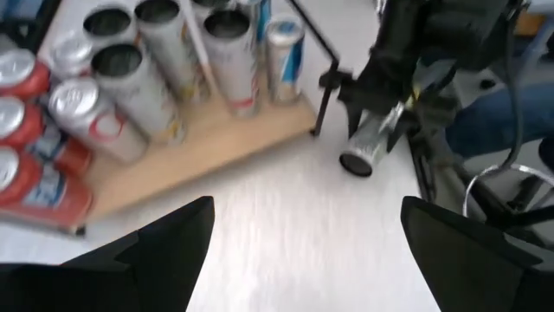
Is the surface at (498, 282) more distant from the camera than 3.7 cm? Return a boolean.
true
